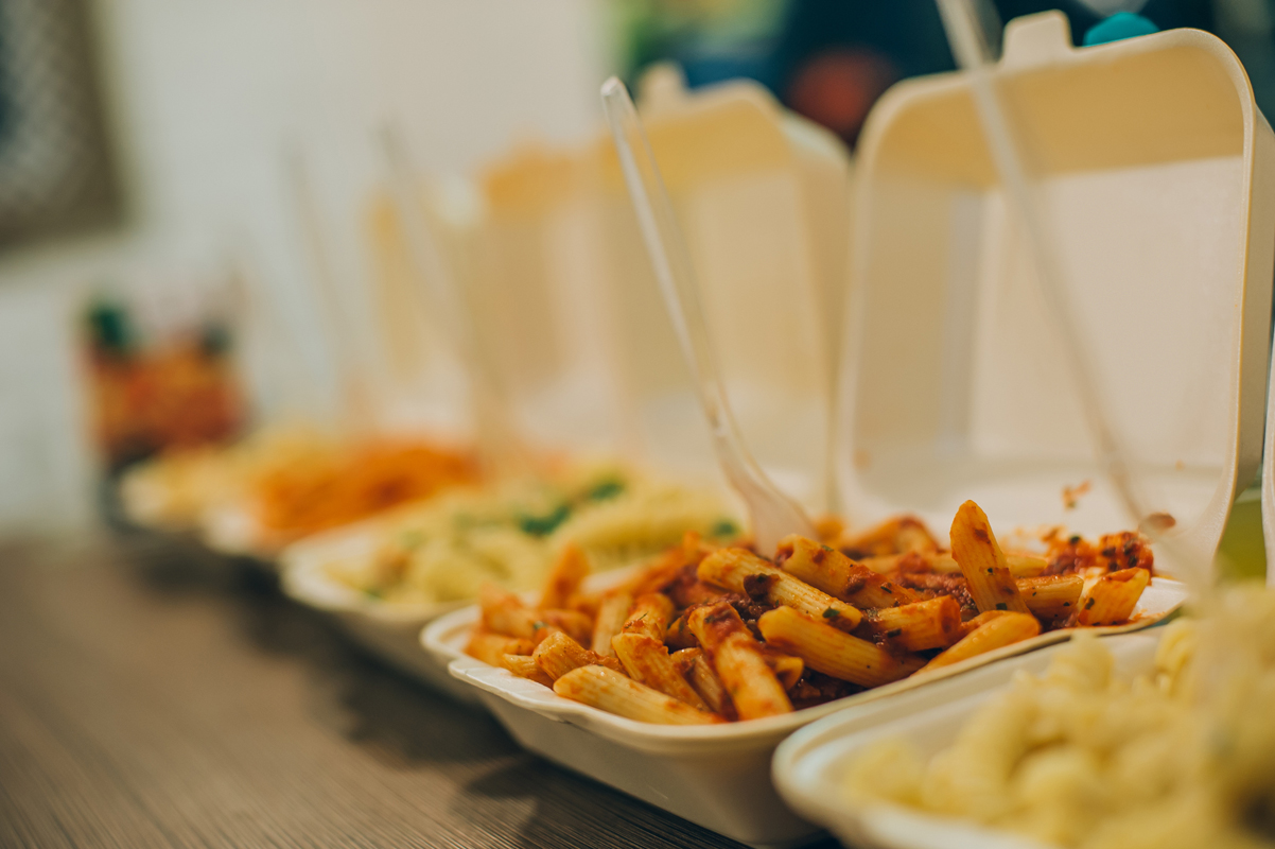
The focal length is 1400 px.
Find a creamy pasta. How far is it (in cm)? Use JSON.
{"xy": [528, 533], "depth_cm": 45.9}
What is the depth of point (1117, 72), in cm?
34.1
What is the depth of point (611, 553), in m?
0.43
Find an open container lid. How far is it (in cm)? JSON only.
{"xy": [738, 267], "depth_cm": 49.2}
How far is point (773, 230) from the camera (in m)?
0.47
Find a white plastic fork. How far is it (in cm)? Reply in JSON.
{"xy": [694, 325], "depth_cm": 35.8}
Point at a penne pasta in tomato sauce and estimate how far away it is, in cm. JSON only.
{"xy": [799, 619], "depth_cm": 29.6}
